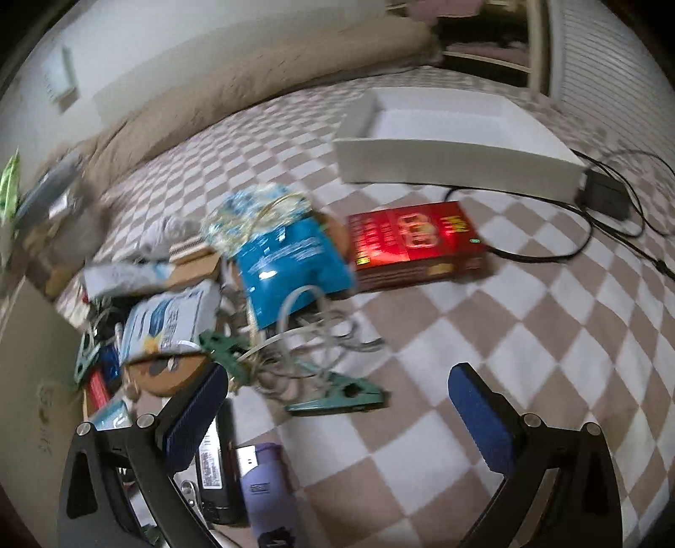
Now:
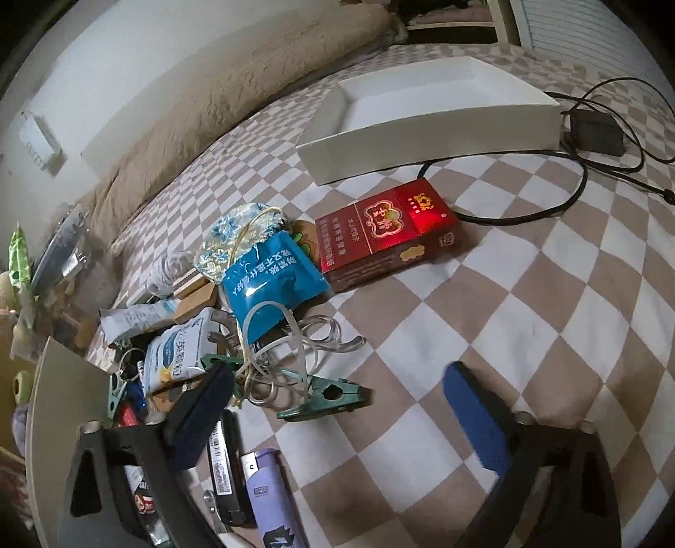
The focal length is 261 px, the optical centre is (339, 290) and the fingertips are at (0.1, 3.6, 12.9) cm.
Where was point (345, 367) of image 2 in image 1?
[363, 367]
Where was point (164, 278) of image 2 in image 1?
[161, 241]
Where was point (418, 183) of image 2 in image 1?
[452, 205]
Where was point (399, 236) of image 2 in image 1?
[434, 251]
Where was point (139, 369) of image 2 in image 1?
[116, 332]
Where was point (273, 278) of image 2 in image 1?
[298, 264]
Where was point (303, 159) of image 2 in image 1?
[337, 153]
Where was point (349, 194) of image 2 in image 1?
[375, 198]
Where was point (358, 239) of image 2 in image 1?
[393, 244]
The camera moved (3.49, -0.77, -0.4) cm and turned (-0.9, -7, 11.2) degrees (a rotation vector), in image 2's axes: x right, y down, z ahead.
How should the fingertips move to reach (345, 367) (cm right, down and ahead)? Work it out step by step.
In image 1: (363, 367)
Lens distortion: small
Corrected for the turn = (363, 367) rotated by (0.9, 7, -11.2) degrees = (410, 355)
Disparity in x = 410 − 345 = 65 px
Pixels from centre = 410 − 339 = 71 px
Depth = (focal length × move right − pixels from centre × move ahead) / disparity = (261 × 3.49 − 71 × (-0.4)) / 65 = (910.89 − (-28.4)) / 65 = 939.29 / 65 = 14.5 cm
Right of the camera ≈ 0.3 cm
Down from the camera ≈ 4.4 cm
From the fingertips = (right, down, depth) − fingertips = (0.3, 4.4, 14.5) − (0.1, 3.6, 12.9) = (0.2, 0.8, 1.6) cm
If I closed now, would that point be between the fingertips? maybe
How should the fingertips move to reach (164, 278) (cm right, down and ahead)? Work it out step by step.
In image 1: (161, 241)
Lens distortion: large, but it mostly cancels out here
Corrected for the turn = (161, 241) rotated by (0.9, 7, -11.2) degrees = (198, 271)
Disparity in x = 198 − 164 = 34 px
Pixels from centre = 198 − 339 = -141 px
Depth = (focal length × move right − pixels from centre × move ahead) / disparity = (261 × 3.49 − (-141) × (-0.4)) / 34 = (910.89 − 56.4) / 34 = 854.49 / 34 = 25.1 cm
Right of the camera ≈ -20.2 cm
Down from the camera ≈ -1.3 cm
From the fingertips = (right, down, depth) − fingertips = (-20.2, -1.3, 25.1) − (0.1, 3.6, 12.9) = (-20.3, -4.9, 12.2) cm
If I closed now, would that point be between the fingertips? no
